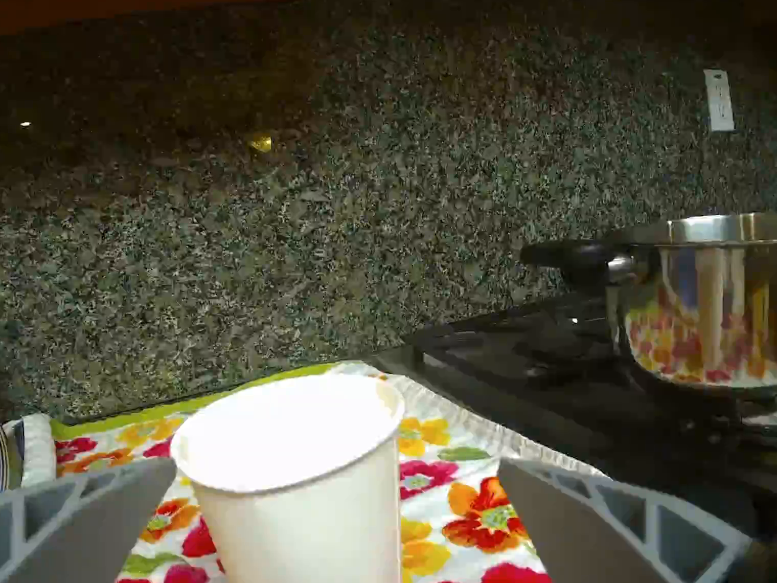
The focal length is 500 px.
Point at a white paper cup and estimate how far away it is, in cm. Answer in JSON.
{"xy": [265, 507], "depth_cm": 14.0}
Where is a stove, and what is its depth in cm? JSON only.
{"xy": [537, 370], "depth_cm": 43.2}
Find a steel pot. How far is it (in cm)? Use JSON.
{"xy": [746, 306], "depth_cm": 22.7}
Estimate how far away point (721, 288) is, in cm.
23.3
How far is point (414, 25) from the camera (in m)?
0.61
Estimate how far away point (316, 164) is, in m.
0.61
